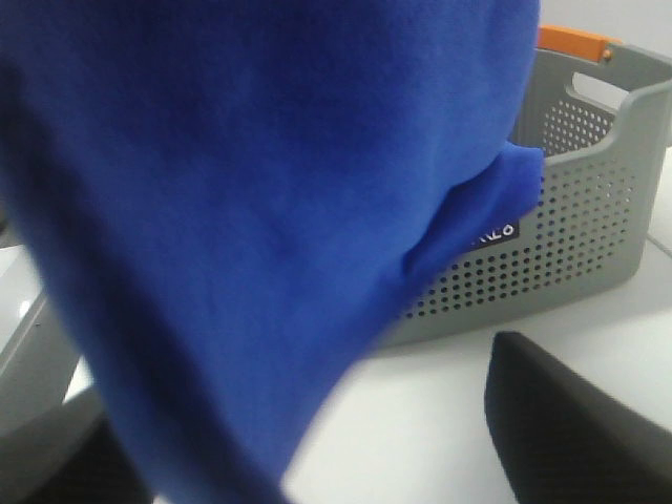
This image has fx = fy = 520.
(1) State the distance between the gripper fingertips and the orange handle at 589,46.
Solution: 17.1 in.
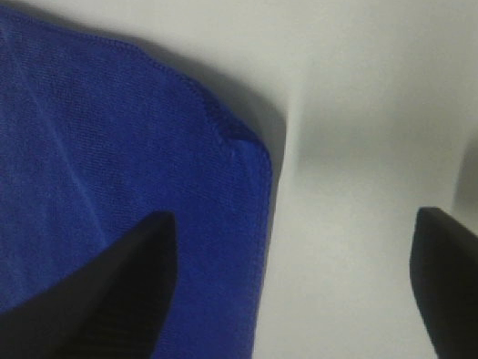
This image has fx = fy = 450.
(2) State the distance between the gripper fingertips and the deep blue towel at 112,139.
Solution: 4.5 in.
